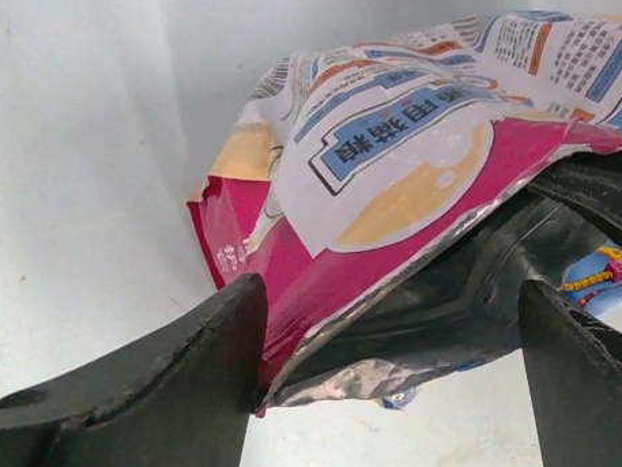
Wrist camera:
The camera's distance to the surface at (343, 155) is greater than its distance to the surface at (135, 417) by 10cm.
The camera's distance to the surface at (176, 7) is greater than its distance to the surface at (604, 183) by 31cm.
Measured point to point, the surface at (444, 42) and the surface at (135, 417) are 32cm apart.
